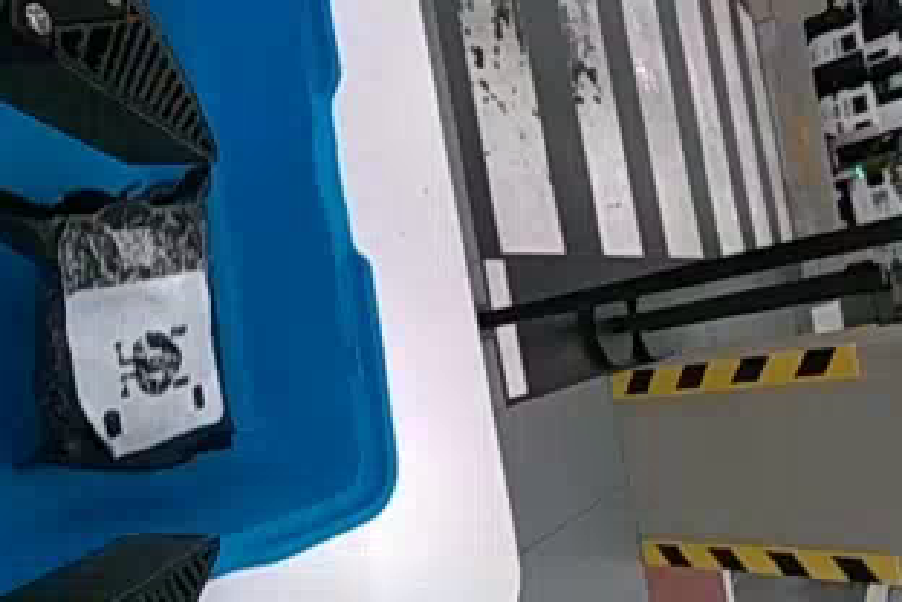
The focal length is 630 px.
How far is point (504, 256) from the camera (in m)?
1.927
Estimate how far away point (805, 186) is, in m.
6.590
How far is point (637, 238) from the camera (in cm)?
279.8
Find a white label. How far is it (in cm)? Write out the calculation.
Pixel: (140, 325)
Endpoints: (133, 285), (160, 441)
Size in pixels = √((160 - 133)² + (441 - 285)²) = 158 px
Real size ≈ 6.0 cm
Distance from the camera = focal length · real size / size in pixels = 630 · 6.0 / 158 = 23.9 cm
